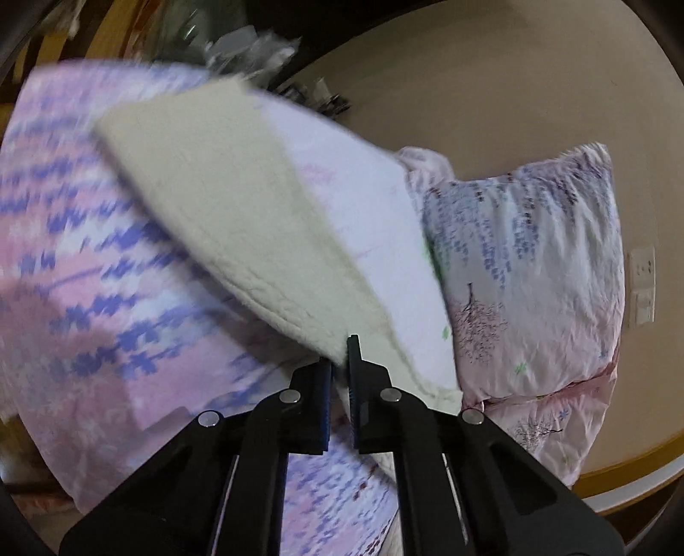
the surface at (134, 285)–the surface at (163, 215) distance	4.1cm.
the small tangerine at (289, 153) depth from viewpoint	Not in the image.
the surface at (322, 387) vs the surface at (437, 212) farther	The surface at (437, 212).
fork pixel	Not in the image.
